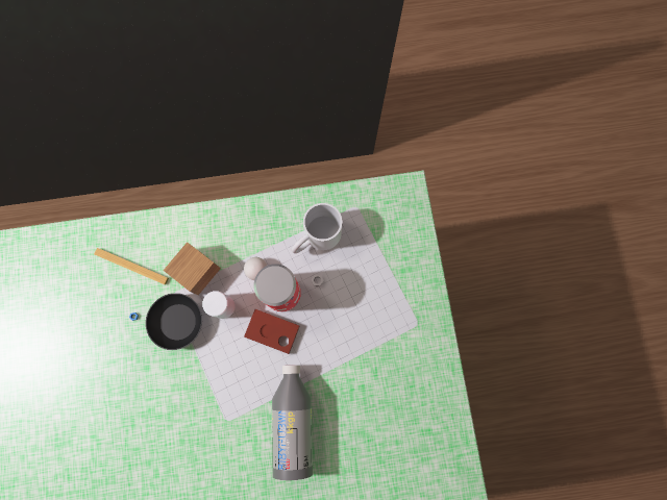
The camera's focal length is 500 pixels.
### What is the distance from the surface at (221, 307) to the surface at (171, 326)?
11.8 cm

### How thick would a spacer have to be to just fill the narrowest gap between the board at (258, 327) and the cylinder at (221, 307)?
3.5 cm

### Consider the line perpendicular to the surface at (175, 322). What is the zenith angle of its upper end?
0 deg

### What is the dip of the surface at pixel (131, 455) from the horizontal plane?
0 deg

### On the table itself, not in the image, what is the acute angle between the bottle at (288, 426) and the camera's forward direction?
2 deg

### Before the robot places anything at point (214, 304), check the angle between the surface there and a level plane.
0 deg

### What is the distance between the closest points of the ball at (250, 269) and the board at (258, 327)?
4.9 cm

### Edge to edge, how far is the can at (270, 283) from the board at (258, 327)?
1.0 cm

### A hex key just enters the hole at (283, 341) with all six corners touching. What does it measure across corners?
1.8 cm

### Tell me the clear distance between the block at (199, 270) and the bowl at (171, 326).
0.9 cm

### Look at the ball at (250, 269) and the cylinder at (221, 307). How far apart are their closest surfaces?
4.6 cm

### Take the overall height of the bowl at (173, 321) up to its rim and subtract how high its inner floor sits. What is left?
2.3 cm

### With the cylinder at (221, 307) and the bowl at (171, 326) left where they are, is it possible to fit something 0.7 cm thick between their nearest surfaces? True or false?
True

